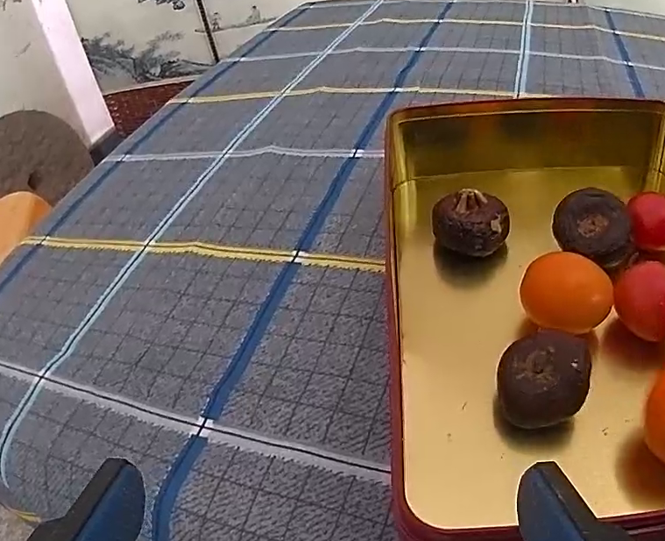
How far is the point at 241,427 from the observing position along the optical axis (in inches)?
8.31

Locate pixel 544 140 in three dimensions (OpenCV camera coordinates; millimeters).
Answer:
(124, -78, 295)

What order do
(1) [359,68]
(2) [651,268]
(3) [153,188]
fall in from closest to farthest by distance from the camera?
(2) [651,268]
(3) [153,188]
(1) [359,68]

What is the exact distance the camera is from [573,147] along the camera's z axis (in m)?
0.295

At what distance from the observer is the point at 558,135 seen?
0.955 feet

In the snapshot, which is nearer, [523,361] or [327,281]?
[523,361]

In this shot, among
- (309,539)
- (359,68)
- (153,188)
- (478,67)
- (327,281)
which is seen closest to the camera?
(309,539)

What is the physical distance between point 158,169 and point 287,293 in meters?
0.199

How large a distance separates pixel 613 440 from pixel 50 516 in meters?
0.248

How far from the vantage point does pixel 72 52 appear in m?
1.543

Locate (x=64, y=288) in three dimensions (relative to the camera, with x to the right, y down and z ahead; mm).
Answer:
(-168, 9, 309)

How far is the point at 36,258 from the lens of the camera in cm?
34.3

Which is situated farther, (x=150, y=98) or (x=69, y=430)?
(x=150, y=98)

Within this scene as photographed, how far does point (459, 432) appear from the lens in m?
0.191

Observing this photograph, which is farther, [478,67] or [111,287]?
[478,67]

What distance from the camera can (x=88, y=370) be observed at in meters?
0.251

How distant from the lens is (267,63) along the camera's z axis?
0.551 m

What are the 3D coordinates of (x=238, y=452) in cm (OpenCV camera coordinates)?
(-3.7, 7.2, 20.2)

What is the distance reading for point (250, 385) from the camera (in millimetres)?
228

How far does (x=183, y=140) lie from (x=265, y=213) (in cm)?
15.9

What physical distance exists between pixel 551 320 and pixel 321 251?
5.12 inches

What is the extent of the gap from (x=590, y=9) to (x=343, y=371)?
2.033ft

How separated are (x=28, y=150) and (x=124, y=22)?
1.582 feet
